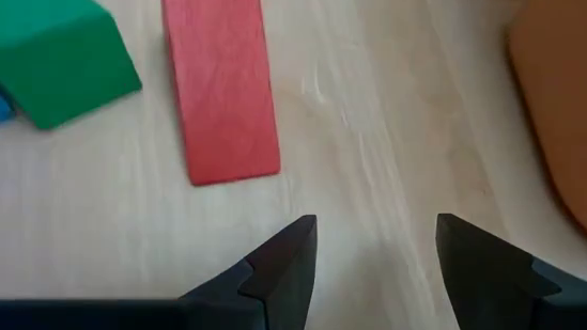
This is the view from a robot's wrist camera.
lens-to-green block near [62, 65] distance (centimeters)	9.0
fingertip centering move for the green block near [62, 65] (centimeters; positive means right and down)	-8.4, -4.9
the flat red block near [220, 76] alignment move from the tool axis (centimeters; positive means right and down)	-4.9, -4.5
